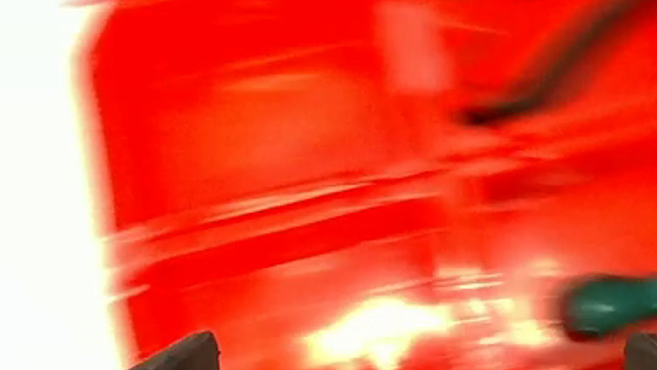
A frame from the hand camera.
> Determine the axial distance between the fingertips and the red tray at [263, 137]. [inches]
8.3 inches
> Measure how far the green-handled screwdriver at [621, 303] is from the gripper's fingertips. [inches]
7.9 inches
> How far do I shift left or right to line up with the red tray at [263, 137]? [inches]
3.4 inches to the left
